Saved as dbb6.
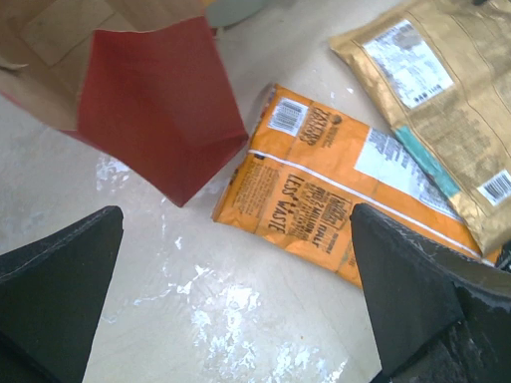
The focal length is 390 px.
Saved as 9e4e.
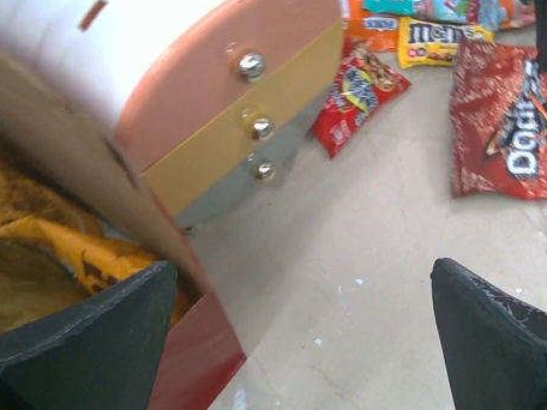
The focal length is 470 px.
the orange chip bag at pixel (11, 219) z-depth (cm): 34
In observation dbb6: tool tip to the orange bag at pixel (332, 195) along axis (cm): 16
